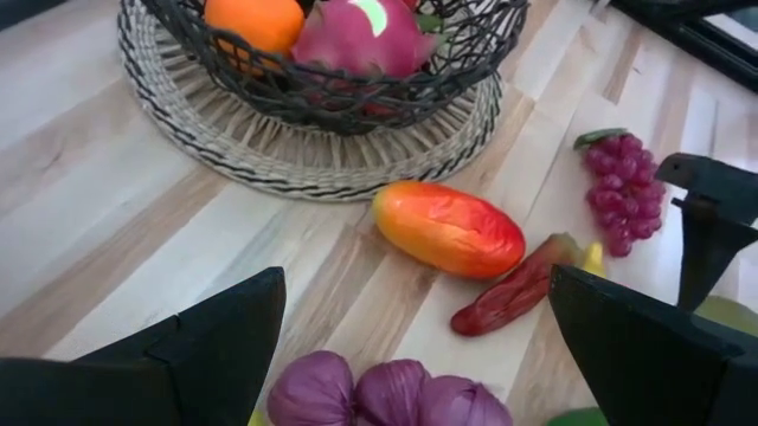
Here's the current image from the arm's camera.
[INFO] the green fruit seen at (719,309) distance from fingertips (millimetres): 332
[INFO] the dragon fruit seen at (361,37) lateral side: left
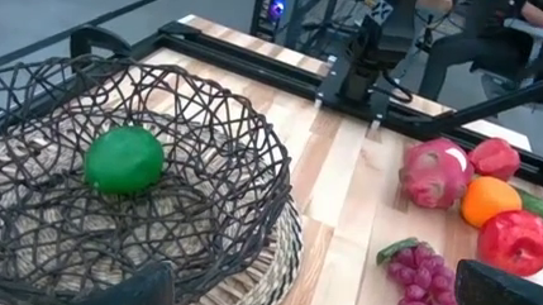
[INFO] the green fruit seen at (125,152) distance from fingertips (millimetres): 351
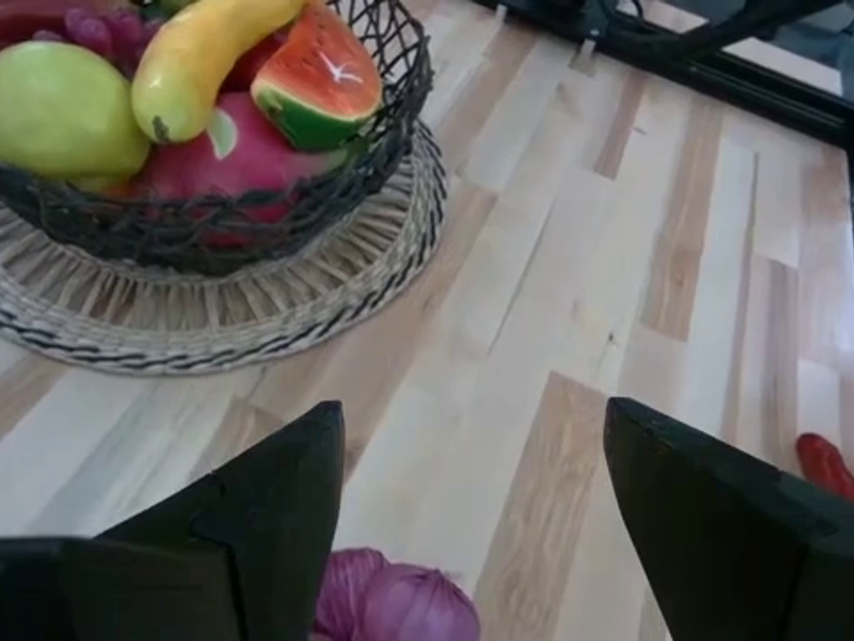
[INFO] the green rind seen at (315,130) distance from fingertips (millimetres): 274
